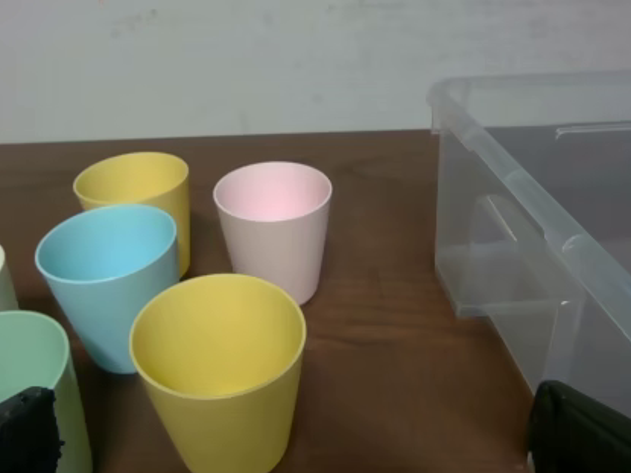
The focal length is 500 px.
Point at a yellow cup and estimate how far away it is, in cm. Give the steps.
Location: (221, 327)
Opposite edges: (192, 280), (274, 464)
Apparent size = sqrt((274 - 192)**2 + (464 - 280)**2) = 201 px
Physical size ~ 9.7 cm
Depth = focal length * physical size / apparent size = 500 * 9.7 / 201 = 24.1 cm
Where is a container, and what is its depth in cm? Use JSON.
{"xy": [602, 216], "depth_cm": 38.9}
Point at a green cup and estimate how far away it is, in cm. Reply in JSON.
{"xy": [0, 355], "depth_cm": 23.3}
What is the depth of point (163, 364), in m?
0.24
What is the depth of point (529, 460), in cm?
8.8
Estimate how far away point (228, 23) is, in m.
0.52
